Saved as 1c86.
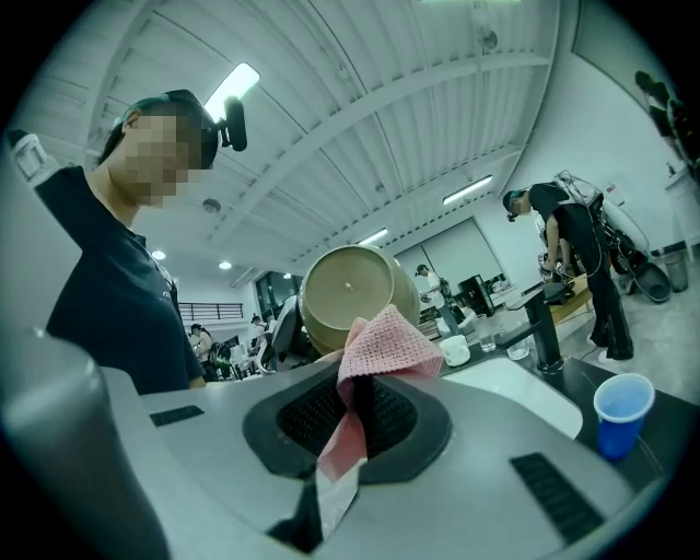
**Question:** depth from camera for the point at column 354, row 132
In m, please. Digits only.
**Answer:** 1.5

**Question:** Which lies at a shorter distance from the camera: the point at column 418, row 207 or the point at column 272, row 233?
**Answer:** point at column 272, row 233

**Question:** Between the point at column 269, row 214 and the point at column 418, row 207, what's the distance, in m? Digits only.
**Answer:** 3.0

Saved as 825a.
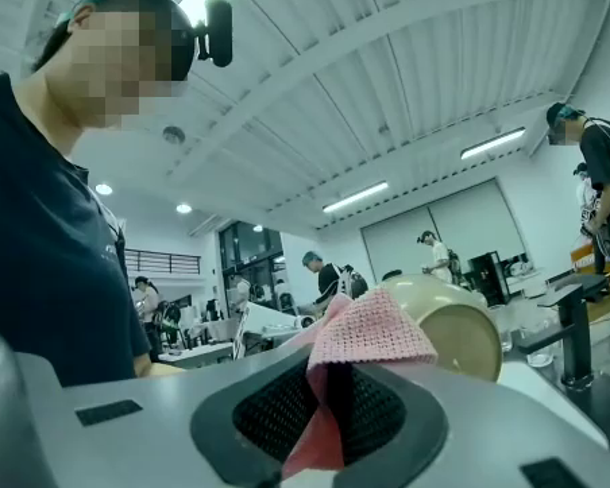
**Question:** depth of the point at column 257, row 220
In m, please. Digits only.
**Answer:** 3.7

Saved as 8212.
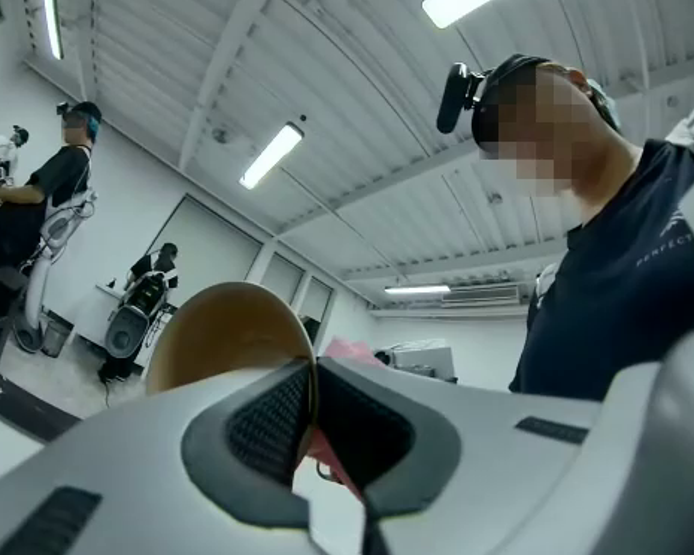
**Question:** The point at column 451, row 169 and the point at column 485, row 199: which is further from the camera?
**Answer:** point at column 485, row 199

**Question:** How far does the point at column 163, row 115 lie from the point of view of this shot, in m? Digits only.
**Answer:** 1.8

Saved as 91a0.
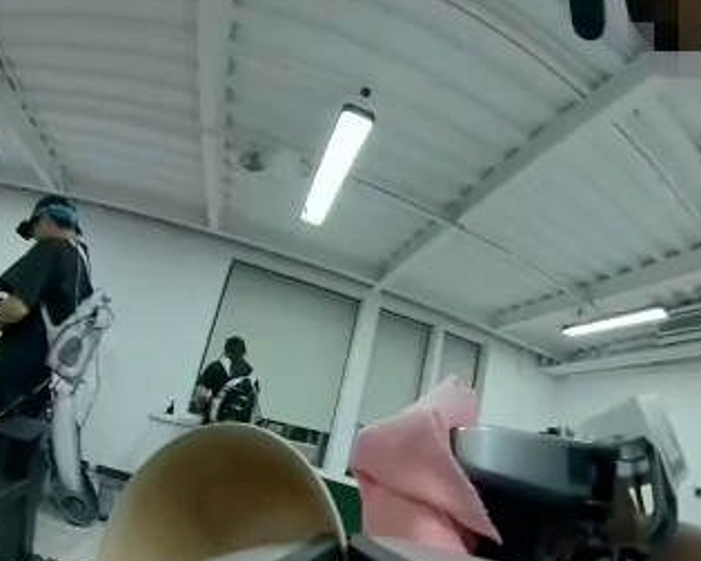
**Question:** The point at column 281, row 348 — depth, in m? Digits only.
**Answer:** 3.7

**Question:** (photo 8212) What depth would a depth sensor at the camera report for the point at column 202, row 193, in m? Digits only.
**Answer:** 3.0

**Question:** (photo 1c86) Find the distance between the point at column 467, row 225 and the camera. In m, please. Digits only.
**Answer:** 3.8

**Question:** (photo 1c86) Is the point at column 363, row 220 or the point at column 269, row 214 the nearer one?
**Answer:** point at column 269, row 214

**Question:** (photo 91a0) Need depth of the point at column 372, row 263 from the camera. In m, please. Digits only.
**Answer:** 4.0

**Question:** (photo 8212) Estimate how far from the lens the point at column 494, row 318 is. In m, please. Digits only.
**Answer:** 3.9

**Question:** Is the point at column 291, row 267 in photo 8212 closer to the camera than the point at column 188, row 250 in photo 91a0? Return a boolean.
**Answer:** False

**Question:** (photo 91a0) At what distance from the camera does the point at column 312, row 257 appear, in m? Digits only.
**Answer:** 3.9

